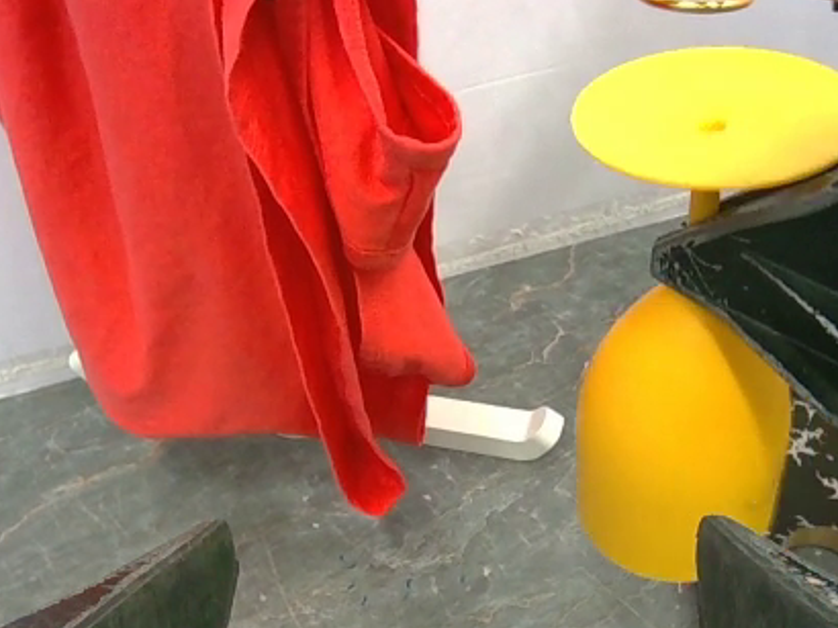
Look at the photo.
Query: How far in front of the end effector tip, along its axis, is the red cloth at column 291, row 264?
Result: About 16.8 centimetres.
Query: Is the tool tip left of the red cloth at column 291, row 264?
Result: No
